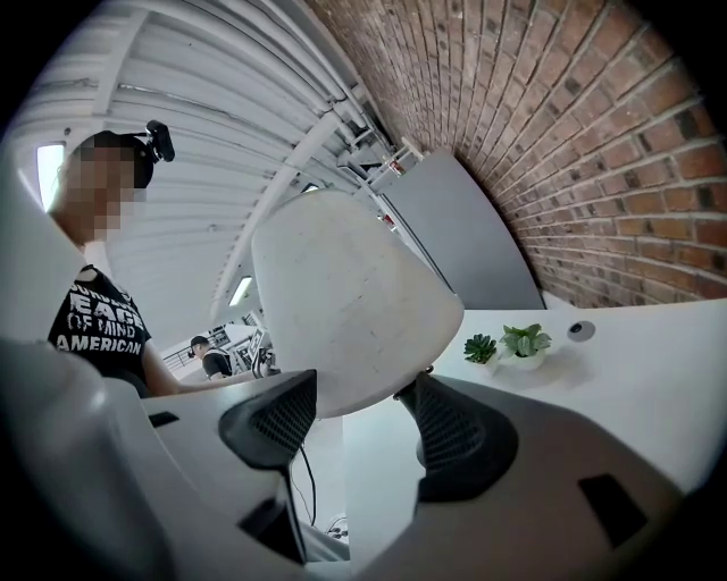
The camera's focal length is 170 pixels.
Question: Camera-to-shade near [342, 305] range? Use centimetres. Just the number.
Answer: 10.3

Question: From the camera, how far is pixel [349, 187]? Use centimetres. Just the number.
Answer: 324.9

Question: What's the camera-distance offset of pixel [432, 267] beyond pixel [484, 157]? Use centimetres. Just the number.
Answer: 39.3

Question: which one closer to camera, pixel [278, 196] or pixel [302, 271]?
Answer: pixel [302, 271]

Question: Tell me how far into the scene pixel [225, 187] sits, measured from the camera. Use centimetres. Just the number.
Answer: 153.6

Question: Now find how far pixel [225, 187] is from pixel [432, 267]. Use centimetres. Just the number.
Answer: 240.9

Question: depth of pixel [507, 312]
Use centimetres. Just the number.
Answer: 44.0

